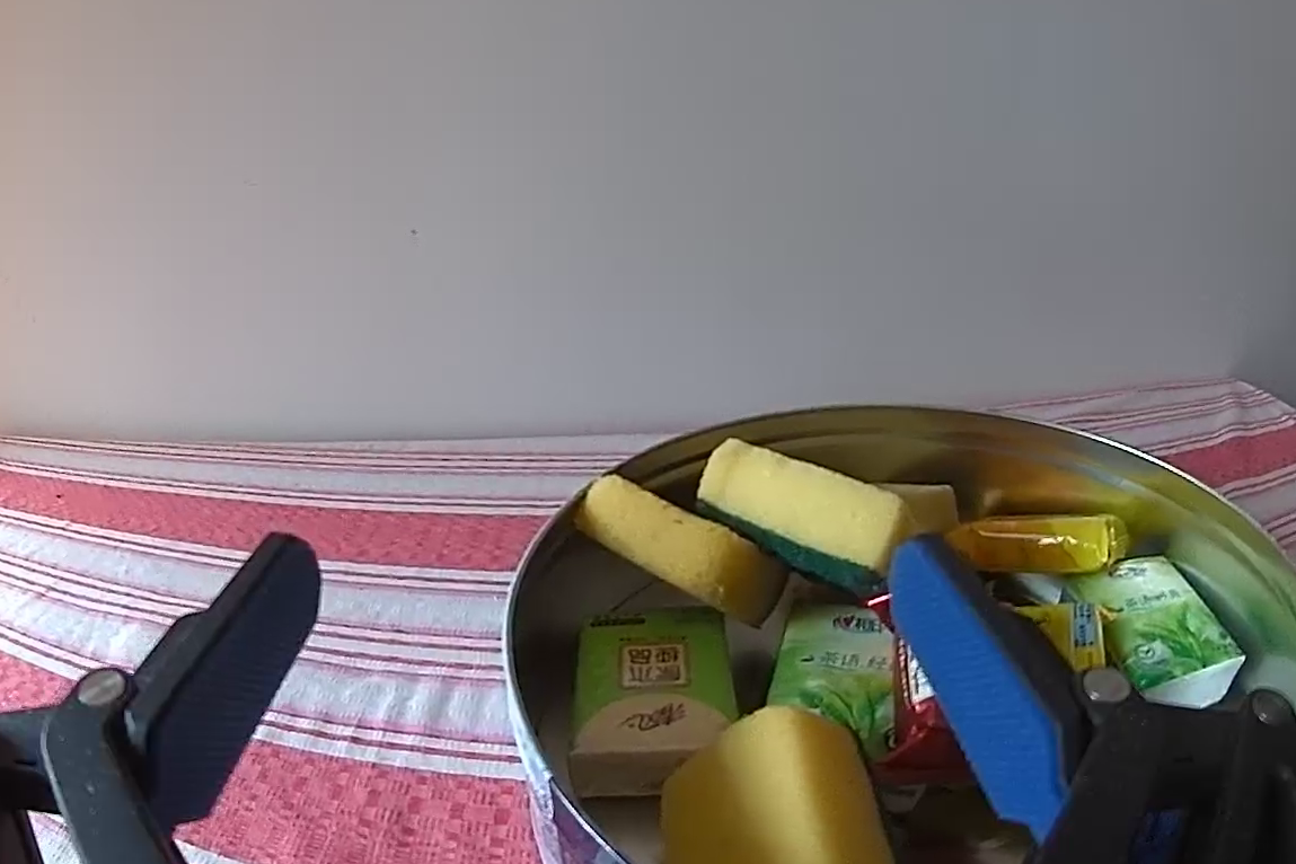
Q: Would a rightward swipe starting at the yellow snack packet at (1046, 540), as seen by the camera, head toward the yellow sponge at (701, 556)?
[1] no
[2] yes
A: [1]
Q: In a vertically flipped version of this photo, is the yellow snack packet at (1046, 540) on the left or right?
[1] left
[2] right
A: [2]
